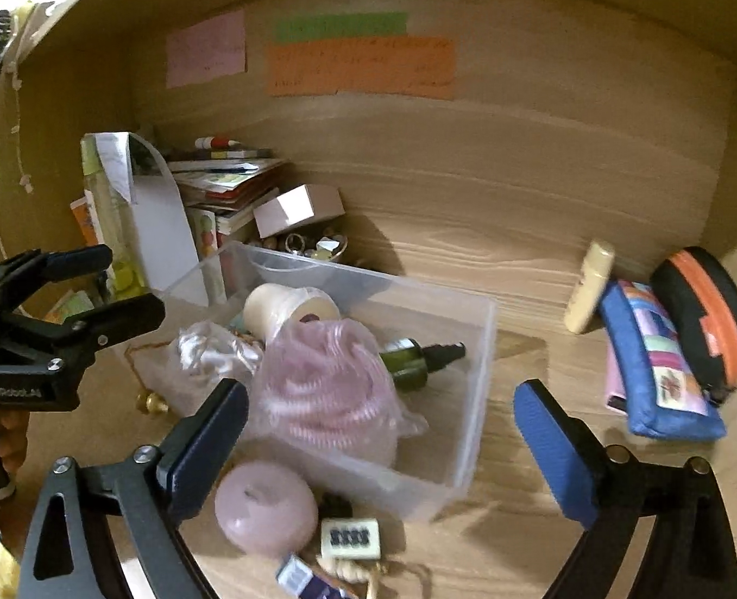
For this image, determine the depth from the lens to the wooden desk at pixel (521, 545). 6.2in.
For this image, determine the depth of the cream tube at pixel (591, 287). 10.9in.
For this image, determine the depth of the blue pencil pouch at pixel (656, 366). 7.4in.
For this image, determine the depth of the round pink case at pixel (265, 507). 5.9in.
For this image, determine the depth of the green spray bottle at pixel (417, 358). 9.6in.
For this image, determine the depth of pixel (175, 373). 7.6in.
